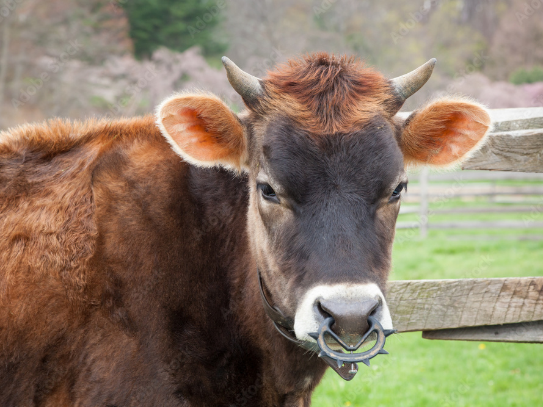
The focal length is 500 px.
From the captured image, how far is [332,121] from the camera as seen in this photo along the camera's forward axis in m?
2.62

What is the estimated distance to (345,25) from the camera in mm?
26465

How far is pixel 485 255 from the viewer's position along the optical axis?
470 inches

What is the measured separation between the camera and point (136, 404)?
8.89 ft

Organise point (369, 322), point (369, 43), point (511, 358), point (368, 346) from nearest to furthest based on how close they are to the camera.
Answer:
point (369, 322)
point (368, 346)
point (511, 358)
point (369, 43)

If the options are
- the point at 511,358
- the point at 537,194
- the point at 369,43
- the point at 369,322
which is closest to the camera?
the point at 369,322

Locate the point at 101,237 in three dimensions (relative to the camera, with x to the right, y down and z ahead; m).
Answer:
(-0.97, 0.19, 2.91)

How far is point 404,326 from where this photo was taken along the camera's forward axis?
10.8ft

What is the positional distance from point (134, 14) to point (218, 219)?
85.4 ft

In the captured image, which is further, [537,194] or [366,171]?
[537,194]

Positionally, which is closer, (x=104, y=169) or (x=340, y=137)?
(x=340, y=137)

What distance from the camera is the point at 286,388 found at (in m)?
2.95

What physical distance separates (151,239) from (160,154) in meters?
0.60

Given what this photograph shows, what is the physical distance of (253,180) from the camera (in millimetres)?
3002

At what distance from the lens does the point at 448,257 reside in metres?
11.7

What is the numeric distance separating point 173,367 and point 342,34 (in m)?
25.5

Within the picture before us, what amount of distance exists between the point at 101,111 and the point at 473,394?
23.0 m

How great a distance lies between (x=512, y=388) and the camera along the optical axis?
219 inches

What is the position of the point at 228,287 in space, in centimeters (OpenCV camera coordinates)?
(-26, 51, 307)

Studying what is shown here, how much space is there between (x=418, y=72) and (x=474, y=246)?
36.6 feet

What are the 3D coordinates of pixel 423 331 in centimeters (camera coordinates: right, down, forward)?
(104, 88, 342)

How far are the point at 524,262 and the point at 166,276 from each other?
33.9ft
